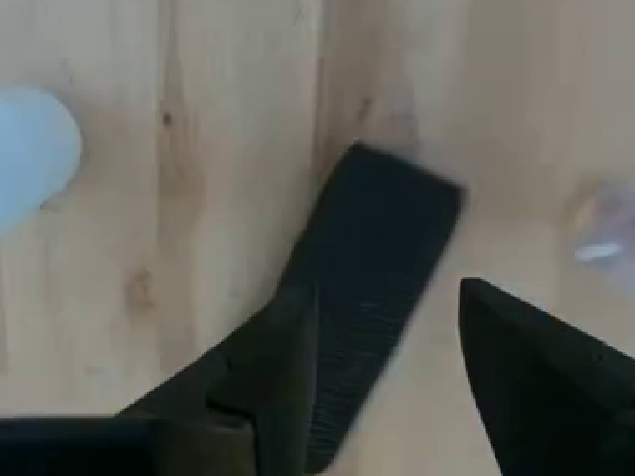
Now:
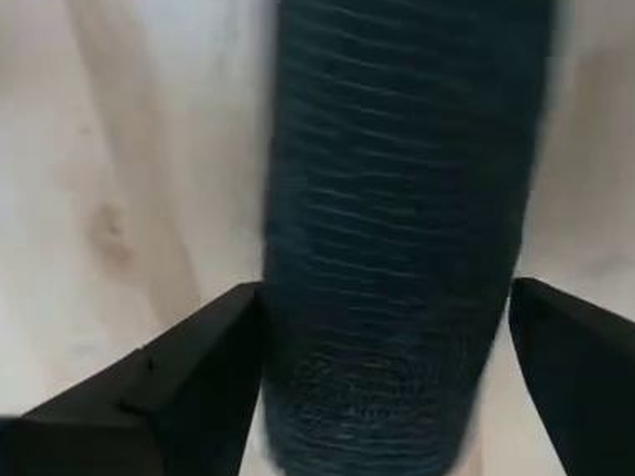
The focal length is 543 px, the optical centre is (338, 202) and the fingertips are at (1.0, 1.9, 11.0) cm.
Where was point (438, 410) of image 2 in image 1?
[346, 411]
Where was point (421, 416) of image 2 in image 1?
[341, 414]
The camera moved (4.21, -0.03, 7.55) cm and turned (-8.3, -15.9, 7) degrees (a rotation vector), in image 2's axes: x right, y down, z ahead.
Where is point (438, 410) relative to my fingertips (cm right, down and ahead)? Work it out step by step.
Same point in image 1: (346, 411)
Lens distortion: small
With the camera's turn undone = (346, 411) rotated by (8.3, 15.9, -7) degrees = (519, 321)
Parallax in y = 321 - 410 = -89 px
Pixels from centre = 321 - 202 = 119 px
Depth = (focal length * move down - pixels from centre * move ahead) / parallax = (543 * (-0.03) - 119 * 7.55) / (-89) = (-16.29 - 898.45) / (-89) = -914.74 / (-89) = 10.3 cm
Right of the camera = (x - centre x) * depth / focal length = (438 - 338) * 10.3 / 543 = 1.9 cm
Down from the camera = (y - centre y) * depth / focal length = (410 - 202) * 10.3 / 543 = 3.9 cm
Offset = (right, down, depth) - fingertips = (1.9, 3.9, 10.3) - (1.0, 1.9, 11.0) = (0.9, 2.0, -0.7) cm
If I closed now, would that point be between the fingertips? maybe
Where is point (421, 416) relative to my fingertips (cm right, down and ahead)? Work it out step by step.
Same point in image 1: (341, 414)
Lens distortion: small
With the camera's turn undone = (341, 414) rotated by (8.3, 15.9, -7) degrees = (514, 324)
Parallax in x = 514 - 421 = 93 px
Pixels from centre = 514 - 338 = 176 px
Depth = (focal length * move right - pixels from centre * move ahead) / parallax = (543 * 4.21 - 176 * 7.55) / 93 = (2286.03 - 1328.8) / 93 = 957.23 / 93 = 10.3 cm
Right of the camera = (x - centre x) * depth / focal length = (421 - 338) * 10.3 / 543 = 1.6 cm
Down from the camera = (y - centre y) * depth / focal length = (416 - 202) * 10.3 / 543 = 4.1 cm
Offset = (right, down, depth) - fingertips = (1.6, 4.1, 10.3) - (1.0, 1.9, 11.0) = (0.6, 2.2, -0.7) cm
If I closed now, would that point be between the fingertips? no
